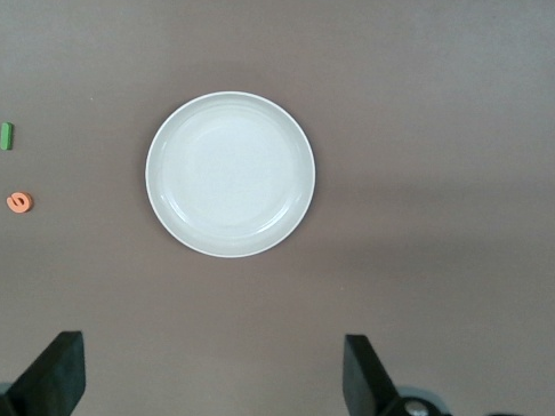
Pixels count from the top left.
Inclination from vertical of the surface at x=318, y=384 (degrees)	90
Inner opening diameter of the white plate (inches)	7.3
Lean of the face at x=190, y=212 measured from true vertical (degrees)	78
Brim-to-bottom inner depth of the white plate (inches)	0.8
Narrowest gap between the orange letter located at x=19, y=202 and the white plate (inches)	5.7
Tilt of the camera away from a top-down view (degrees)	16
